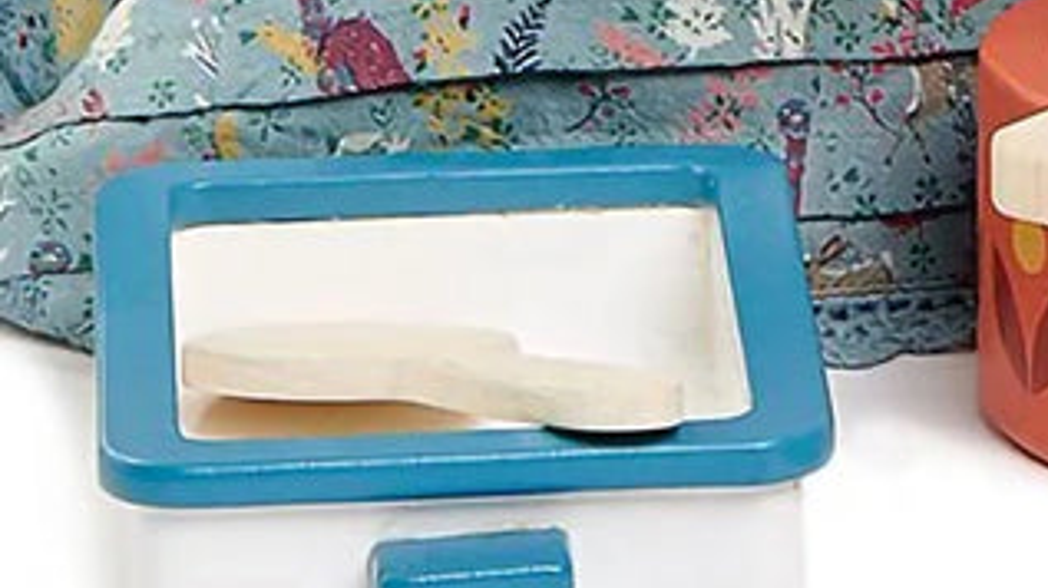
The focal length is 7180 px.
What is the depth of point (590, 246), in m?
1.043
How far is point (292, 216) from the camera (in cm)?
103.7
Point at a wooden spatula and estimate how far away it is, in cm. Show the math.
Position in the image: (428, 374)
Edge pixels: (183, 348), (679, 401)
Size in pixels = √((679 - 183)² + (401 - 348)²) = 499 px
True size ≈ 6.8 cm
Depth = focal length · true size / size in pixels = 7180 · 6.8 / 499 = 97.8 cm
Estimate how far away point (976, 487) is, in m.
1.041
